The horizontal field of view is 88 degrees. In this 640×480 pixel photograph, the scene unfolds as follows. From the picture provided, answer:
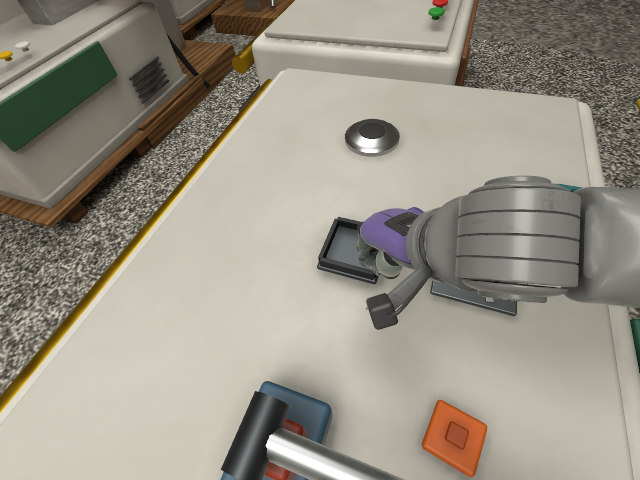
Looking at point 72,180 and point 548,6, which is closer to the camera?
point 72,180

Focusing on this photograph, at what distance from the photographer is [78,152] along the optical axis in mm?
1684

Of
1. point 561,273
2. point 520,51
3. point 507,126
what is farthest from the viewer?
point 520,51

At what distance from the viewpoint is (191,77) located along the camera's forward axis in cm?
228.0

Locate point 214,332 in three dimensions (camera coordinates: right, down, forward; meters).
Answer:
(-0.157, 0.138, 0.496)

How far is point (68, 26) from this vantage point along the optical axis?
5.531ft

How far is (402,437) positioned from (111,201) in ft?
6.349

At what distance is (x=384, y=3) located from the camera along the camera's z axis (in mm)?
1378

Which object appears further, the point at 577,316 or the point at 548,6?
the point at 548,6

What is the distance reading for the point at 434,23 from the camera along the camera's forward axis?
122.9 centimetres

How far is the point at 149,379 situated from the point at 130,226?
4.780ft

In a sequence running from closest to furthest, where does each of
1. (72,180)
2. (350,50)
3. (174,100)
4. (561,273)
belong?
(561,273) < (350,50) < (72,180) < (174,100)

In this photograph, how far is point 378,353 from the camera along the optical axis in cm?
45.9

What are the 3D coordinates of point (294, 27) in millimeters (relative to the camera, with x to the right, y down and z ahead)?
(-100, -831, 1301)

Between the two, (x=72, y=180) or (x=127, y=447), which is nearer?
(x=127, y=447)

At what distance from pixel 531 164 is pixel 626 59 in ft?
8.471

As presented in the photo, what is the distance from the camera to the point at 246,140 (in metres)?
0.772

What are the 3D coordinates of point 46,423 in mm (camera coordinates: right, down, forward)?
(-359, 241, 437)

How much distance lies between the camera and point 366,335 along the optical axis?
476 mm

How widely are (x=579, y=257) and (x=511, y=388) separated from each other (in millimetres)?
294

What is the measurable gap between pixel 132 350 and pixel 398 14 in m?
1.446

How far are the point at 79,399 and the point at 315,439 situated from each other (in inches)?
13.19

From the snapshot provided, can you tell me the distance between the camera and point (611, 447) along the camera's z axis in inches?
14.85
